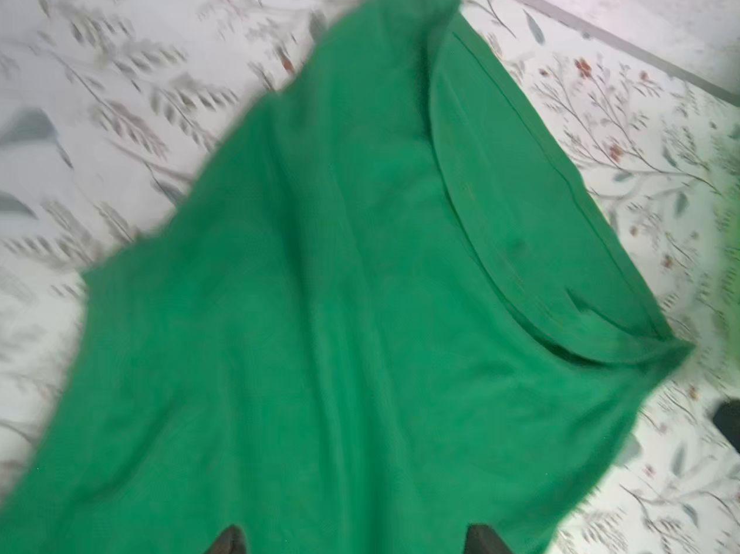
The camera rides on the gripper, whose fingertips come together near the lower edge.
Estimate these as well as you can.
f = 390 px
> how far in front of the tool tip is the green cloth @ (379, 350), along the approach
0.160m
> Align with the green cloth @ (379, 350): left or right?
right
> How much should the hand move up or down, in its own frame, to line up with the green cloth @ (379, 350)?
0.041m down
